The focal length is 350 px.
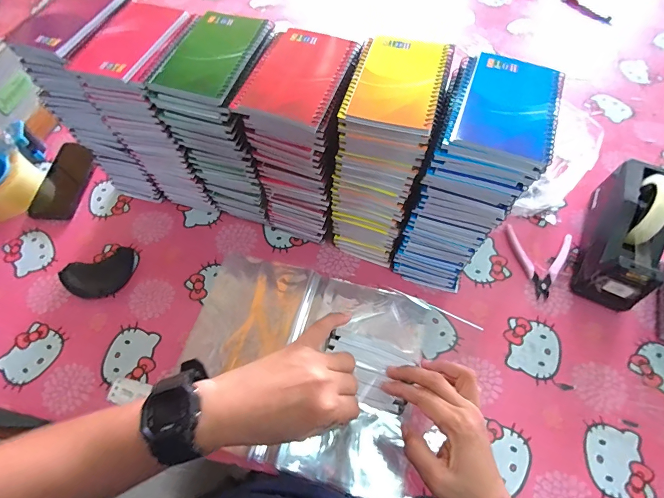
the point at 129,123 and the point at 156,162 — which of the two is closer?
the point at 129,123

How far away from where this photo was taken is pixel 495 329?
0.50 m

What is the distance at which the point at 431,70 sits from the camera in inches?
14.07

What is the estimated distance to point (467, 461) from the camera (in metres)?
0.28

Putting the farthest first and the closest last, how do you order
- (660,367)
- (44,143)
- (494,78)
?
(44,143)
(660,367)
(494,78)

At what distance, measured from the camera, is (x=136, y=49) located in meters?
0.42

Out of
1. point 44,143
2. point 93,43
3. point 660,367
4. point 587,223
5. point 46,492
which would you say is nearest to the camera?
point 46,492

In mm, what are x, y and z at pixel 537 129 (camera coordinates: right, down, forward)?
(184, -107, 316)

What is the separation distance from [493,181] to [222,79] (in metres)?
0.29

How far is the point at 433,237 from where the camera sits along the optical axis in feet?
1.48

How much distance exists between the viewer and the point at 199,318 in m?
0.52

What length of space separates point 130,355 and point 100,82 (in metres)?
0.35

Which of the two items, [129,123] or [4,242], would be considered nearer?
[129,123]

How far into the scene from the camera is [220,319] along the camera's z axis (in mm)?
515

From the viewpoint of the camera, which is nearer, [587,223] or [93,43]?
[93,43]

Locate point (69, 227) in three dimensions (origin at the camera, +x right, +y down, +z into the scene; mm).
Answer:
(-444, -36, 596)

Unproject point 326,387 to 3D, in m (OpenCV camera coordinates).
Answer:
(-0.004, 0.102, 0.261)

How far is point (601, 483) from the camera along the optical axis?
419 millimetres

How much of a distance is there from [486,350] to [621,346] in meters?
0.19

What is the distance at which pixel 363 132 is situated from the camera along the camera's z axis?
348mm

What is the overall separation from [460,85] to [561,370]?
394 mm

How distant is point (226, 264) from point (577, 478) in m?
0.54

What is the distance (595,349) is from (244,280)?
0.51 metres
